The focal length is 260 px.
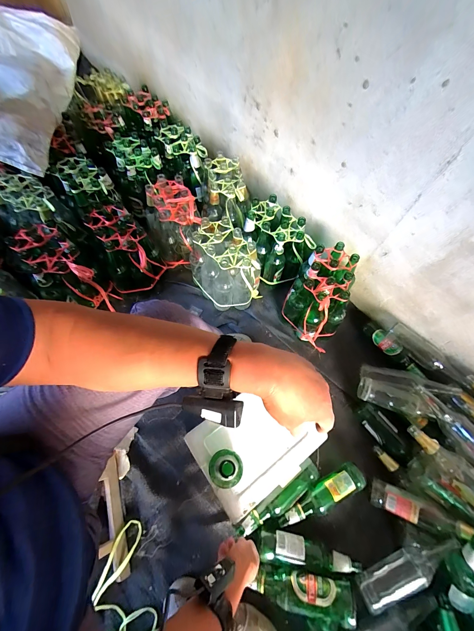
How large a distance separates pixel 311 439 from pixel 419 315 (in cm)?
51.3

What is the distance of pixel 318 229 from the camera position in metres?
0.945

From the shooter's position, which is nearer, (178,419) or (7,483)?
(7,483)

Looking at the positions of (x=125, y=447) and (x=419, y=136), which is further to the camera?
(x=125, y=447)

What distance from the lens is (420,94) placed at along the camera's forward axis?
52.5cm

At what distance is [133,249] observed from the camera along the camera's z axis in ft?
2.613

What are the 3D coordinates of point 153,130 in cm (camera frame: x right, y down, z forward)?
(-34.3, -76.0, 105.1)

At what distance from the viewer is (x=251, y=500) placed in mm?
602

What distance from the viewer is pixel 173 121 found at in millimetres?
1038

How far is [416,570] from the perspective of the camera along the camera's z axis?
61.0 cm

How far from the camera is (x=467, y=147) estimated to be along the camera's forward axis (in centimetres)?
51.7

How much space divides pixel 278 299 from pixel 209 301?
10.72 inches

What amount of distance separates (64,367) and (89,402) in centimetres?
8.3

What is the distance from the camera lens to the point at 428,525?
0.643 metres

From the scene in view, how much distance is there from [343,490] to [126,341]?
71.5 cm

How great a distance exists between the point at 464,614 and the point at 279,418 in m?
0.770

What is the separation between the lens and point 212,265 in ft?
2.879

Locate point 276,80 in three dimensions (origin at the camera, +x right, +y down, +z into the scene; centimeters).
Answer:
(11.8, -69.6, 76.0)

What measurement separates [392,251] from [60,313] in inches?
32.76

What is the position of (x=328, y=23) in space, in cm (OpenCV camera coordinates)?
(20.9, -66.4, 58.3)

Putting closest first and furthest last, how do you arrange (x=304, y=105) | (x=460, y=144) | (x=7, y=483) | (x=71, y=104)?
(x=7, y=483)
(x=460, y=144)
(x=304, y=105)
(x=71, y=104)

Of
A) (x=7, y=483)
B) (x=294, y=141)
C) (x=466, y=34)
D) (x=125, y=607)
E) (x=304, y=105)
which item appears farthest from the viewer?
(x=294, y=141)

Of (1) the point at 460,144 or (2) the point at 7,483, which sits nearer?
(2) the point at 7,483
